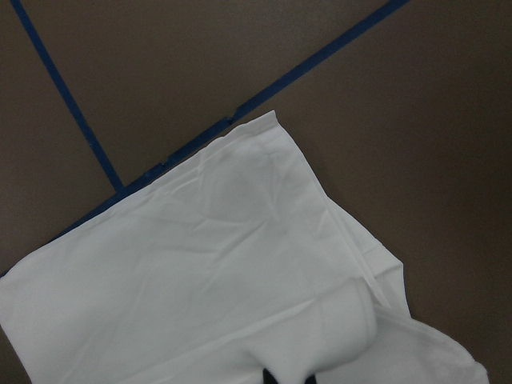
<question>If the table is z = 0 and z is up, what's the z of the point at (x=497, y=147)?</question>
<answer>It's 0 mm up.</answer>
